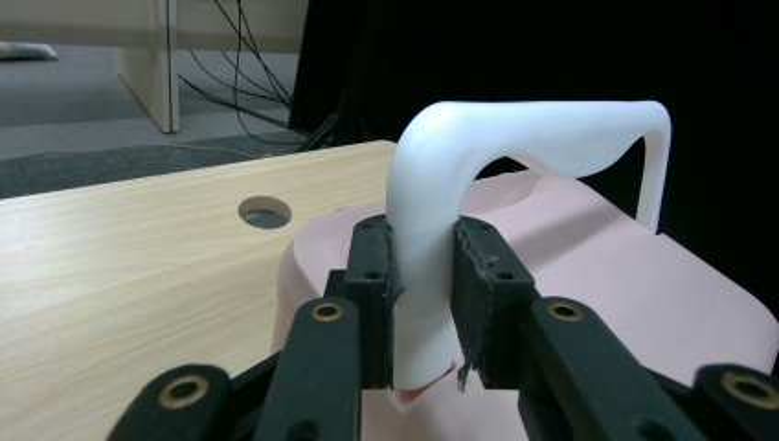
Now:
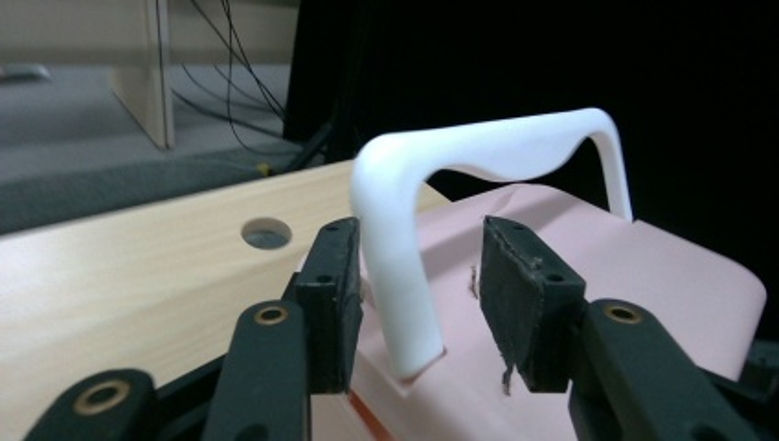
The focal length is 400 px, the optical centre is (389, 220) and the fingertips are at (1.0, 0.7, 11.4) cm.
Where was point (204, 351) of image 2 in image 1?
[193, 330]
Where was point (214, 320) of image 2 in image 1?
[204, 298]
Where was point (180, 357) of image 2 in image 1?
[166, 334]
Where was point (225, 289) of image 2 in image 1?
[218, 266]
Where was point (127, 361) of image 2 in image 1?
[109, 335]
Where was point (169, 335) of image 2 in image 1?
[156, 311]
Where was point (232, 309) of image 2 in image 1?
[225, 287]
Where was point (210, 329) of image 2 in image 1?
[199, 308]
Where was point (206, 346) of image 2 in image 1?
[195, 324]
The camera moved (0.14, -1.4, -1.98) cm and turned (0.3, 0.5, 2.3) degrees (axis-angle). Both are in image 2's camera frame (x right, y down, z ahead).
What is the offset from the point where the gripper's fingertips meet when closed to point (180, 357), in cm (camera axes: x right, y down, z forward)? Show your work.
Same point in image 1: (166, 334)
Lens distortion: small
Without the rotation = (166, 334) rotated by (-0.3, -0.5, -2.3) degrees = (166, 346)
Disparity in x = 166 - 180 = -14 px
Pixels from centre = 166 - 389 = -223 px
Depth = (focal length * move right - pixels from centre * move ahead) / disparity = (400 * 0.14 - (-223) * (-1.98)) / (-14) = (56 - 441.54) / (-14) = -385.54 / (-14) = 27.5 cm
Right of the camera = (x - centre x) * depth / focal length = (180 - 389) * 27.5 / 400 = -14.4 cm
Down from the camera = (y - centre y) * depth / focal length = (357 - 220) * 27.5 / 400 = 9.4 cm
From the fingertips = (right, down, depth) - fingertips = (-14.4, 9.4, 27.5) - (1.0, 0.7, 11.4) = (-15.4, 8.7, 16.1) cm
Would the fingertips close on that exact spot? no
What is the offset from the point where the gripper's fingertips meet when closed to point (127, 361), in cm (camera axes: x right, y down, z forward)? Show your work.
Same point in image 1: (109, 335)
Lens distortion: small
Without the rotation = (109, 335) rotated by (-0.3, -0.5, -2.3) degrees = (108, 349)
Disparity in x = 108 - 127 = -19 px
Pixels from centre = 108 - 389 = -281 px
Depth = (focal length * move right - pixels from centre * move ahead) / disparity = (400 * 0.14 - (-281) * (-1.98)) / (-19) = (56 - 556.38) / (-19) = -500.38 / (-19) = 26.3 cm
Right of the camera: about -17.4 cm
Down from the camera: about 9.3 cm
From the fingertips = (right, down, depth) - fingertips = (-17.4, 9.3, 26.3) - (1.0, 0.7, 11.4) = (-18.4, 8.6, 14.9) cm
Would the fingertips close on that exact spot? no
